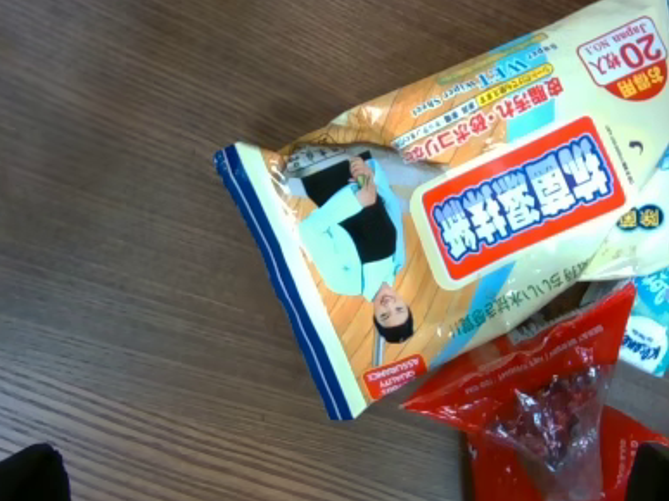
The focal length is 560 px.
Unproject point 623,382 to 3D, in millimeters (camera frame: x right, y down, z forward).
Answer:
(165, 75, 311)

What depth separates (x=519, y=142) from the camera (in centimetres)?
24.1

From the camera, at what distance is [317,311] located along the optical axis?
0.24 meters

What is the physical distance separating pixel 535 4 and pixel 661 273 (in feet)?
0.47

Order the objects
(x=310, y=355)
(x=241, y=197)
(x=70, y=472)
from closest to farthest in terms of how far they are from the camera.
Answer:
(x=241, y=197)
(x=310, y=355)
(x=70, y=472)

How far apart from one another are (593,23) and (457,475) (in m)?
0.24

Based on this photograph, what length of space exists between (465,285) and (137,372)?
16.3 centimetres

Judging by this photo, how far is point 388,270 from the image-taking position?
0.24 m

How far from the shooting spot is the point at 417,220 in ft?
0.79

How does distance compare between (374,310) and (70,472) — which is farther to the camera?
(70,472)

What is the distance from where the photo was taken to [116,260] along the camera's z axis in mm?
264

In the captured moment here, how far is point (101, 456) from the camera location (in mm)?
281

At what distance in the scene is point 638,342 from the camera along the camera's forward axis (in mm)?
277

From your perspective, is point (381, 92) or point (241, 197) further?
point (381, 92)

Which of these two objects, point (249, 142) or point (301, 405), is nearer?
point (249, 142)

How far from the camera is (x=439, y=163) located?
247 millimetres

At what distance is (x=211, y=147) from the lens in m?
0.26

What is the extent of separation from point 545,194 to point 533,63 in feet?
0.18

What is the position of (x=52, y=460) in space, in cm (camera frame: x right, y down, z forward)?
(-4.7, 3.5, 9.2)

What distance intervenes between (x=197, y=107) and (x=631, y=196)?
0.20 m

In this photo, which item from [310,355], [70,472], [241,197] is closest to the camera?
[241,197]

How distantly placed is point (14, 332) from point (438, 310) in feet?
0.65

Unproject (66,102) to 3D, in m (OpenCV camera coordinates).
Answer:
(-0.116, -0.064, 0.249)
